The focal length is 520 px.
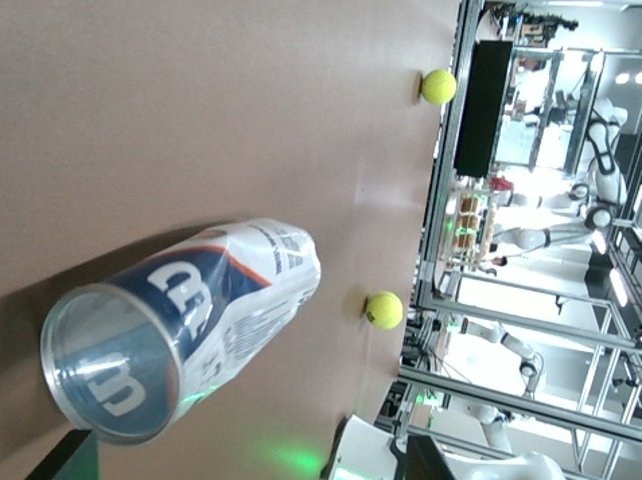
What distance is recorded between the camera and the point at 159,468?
13.70 inches

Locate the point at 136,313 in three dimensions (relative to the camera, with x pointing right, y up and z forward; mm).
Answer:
(-86, -35, 237)

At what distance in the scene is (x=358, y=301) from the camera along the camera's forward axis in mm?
877

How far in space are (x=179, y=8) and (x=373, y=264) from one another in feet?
2.303

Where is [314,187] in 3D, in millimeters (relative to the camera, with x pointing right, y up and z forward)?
(-8, 55, 561)

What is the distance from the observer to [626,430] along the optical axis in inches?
59.93

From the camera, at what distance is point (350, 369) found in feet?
3.001

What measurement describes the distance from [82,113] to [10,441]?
0.151 meters

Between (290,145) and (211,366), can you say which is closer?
(211,366)

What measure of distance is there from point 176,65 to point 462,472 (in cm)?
82.3

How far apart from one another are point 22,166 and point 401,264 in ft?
3.686

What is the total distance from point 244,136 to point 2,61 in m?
0.208

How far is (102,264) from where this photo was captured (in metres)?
0.262

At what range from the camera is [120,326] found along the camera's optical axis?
0.237 m

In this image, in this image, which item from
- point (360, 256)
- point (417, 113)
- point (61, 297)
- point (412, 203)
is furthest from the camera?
point (412, 203)

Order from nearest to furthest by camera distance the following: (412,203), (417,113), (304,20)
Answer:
(304,20), (417,113), (412,203)

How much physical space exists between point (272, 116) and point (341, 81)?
183mm

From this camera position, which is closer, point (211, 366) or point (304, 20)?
point (211, 366)

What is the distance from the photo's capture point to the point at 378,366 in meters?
1.217

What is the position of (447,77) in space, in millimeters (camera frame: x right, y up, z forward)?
(244, 316, 1049)

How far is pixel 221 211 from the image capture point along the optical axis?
1.228 ft

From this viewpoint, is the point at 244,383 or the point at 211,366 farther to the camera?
the point at 244,383

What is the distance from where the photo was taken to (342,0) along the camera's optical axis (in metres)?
0.542
